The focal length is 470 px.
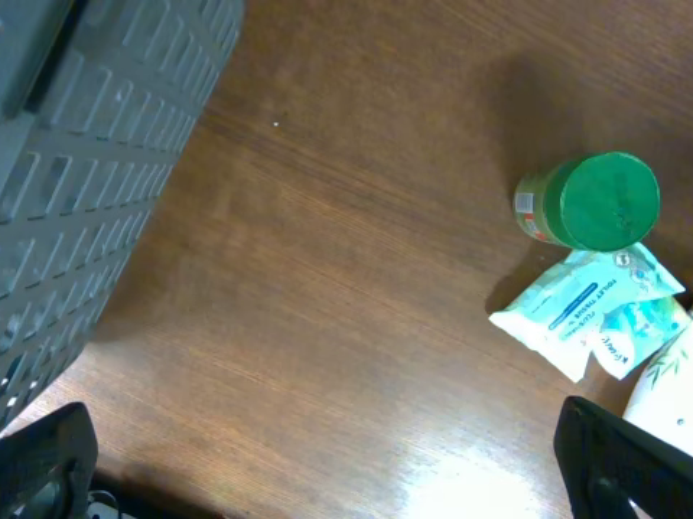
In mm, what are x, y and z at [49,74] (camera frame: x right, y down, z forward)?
(-92, -58, 141)

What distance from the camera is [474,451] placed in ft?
1.38

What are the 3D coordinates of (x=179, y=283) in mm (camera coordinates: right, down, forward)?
(-141, 20, 392)

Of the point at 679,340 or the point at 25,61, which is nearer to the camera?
the point at 25,61

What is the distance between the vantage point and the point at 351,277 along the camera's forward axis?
1.300 ft

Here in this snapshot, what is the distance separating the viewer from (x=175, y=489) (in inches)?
16.37

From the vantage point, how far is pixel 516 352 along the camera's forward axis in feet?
1.34

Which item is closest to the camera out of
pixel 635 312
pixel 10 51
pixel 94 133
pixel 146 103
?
pixel 10 51

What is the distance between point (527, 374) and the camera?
0.41m

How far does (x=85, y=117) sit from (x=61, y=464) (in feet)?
0.47

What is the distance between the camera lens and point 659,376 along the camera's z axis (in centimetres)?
38.5

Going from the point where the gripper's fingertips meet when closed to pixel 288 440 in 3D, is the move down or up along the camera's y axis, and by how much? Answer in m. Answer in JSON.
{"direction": "down", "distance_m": 0.127}

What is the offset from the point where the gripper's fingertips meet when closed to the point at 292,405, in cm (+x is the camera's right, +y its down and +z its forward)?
(-4.3, 9.4, 31.4)

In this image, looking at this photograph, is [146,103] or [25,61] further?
[146,103]

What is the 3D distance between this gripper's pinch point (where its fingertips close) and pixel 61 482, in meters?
0.05

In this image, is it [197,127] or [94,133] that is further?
[197,127]

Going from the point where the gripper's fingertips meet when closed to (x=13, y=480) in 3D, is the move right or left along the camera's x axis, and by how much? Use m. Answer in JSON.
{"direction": "left", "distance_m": 0.047}

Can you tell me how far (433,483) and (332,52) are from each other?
382 millimetres

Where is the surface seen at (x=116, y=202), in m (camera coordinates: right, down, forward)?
(-0.135, -0.033, 0.269)

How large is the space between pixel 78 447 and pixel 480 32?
1.292ft

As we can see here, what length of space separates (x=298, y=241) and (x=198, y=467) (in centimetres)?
22.4

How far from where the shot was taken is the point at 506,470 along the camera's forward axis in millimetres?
422

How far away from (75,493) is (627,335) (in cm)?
39.9

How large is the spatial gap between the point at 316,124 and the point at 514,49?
0.17 metres

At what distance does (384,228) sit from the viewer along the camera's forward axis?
0.39 metres

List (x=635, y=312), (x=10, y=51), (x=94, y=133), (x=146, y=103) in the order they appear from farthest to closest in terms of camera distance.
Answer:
1. (x=635, y=312)
2. (x=146, y=103)
3. (x=94, y=133)
4. (x=10, y=51)

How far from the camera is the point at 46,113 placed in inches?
5.95
